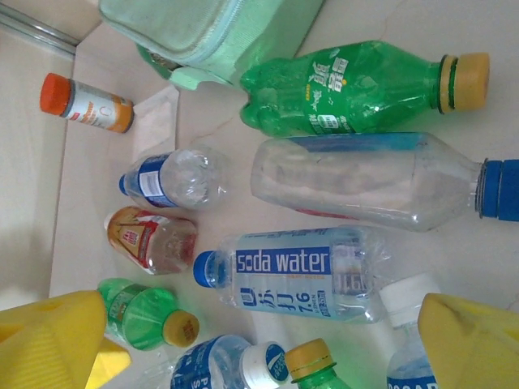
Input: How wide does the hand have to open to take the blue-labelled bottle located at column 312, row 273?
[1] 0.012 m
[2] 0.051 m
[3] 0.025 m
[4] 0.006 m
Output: [2] 0.051 m
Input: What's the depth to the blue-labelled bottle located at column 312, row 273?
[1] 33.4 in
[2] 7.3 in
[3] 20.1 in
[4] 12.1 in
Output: [2] 7.3 in
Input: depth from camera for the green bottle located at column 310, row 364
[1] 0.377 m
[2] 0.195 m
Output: [2] 0.195 m
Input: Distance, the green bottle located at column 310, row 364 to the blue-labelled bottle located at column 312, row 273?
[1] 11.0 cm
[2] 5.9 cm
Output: [2] 5.9 cm
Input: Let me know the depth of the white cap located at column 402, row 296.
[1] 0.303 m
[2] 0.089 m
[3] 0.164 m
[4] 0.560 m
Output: [3] 0.164 m
